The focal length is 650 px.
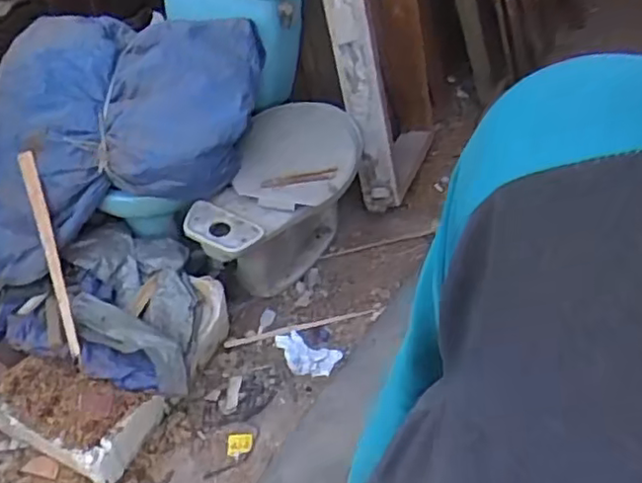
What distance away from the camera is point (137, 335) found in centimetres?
159.2

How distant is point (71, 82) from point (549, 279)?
1617 millimetres

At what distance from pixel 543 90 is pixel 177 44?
1550 mm

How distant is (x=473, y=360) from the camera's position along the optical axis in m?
0.30

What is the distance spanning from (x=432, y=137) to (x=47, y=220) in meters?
1.46

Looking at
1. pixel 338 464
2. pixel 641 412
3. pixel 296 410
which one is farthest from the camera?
pixel 296 410

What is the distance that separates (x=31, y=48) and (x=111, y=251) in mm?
595

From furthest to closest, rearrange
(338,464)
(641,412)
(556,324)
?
(338,464), (556,324), (641,412)

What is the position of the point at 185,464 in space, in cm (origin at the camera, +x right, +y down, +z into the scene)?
(-32.8, 53.9, 158.8)

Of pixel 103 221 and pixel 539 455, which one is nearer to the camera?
pixel 539 455

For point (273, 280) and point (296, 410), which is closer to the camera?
point (296, 410)

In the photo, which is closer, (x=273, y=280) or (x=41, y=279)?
(x=41, y=279)

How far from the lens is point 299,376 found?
1.75 metres

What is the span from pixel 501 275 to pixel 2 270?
1750mm

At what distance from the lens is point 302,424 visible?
1.60 m

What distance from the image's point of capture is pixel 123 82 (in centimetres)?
166.5

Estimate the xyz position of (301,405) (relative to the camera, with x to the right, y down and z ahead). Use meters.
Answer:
(-0.050, 0.425, 1.701)

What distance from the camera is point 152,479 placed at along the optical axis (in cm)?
156.2

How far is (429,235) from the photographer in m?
2.11

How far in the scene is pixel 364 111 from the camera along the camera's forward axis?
77.32 inches

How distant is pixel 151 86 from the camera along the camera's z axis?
65.97 inches

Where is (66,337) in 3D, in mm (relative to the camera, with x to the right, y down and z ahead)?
(-635, 239, 1643)

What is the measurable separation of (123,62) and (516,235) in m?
1.62
